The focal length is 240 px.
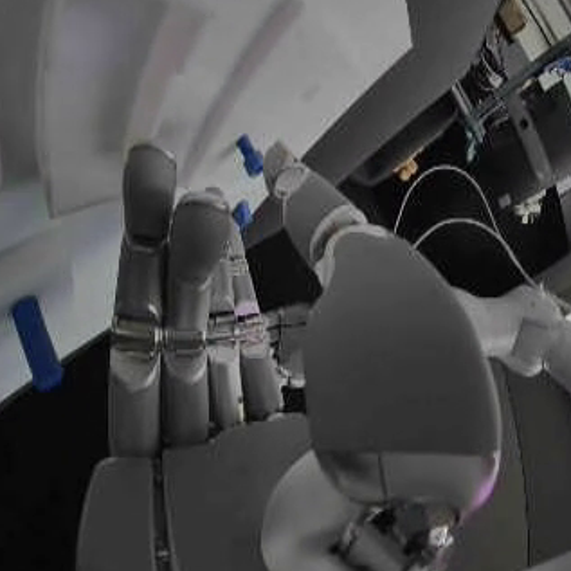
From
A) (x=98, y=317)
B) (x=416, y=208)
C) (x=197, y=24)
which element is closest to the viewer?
(x=197, y=24)

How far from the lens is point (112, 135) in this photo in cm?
7.4

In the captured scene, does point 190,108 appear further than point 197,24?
Yes

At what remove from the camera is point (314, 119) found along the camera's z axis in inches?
7.34

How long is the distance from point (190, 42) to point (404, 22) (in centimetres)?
15.5

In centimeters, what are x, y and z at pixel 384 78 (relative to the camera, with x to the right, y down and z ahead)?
(10.1, -16.8, 19.9)

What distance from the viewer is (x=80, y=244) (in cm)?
11.0

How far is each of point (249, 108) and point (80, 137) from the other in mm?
87

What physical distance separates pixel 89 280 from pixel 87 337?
13.1cm

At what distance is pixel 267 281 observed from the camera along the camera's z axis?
109.5cm

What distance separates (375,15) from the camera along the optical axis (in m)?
0.10

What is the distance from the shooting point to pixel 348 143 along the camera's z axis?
0.34m

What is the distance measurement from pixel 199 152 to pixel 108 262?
10.0 cm

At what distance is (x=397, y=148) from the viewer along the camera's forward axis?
1201mm

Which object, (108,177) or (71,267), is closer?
(108,177)

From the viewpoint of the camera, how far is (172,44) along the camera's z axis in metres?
0.06

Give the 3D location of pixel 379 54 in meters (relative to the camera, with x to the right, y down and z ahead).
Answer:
(0.074, -0.144, 0.148)

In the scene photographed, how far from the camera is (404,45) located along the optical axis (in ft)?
0.50

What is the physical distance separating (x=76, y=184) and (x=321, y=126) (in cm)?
20.4

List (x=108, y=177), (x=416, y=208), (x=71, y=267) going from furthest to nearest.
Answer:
1. (x=416, y=208)
2. (x=71, y=267)
3. (x=108, y=177)

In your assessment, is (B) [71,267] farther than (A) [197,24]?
Yes

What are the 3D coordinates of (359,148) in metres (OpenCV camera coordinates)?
(0.142, -0.210, 0.423)

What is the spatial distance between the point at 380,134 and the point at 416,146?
966 mm
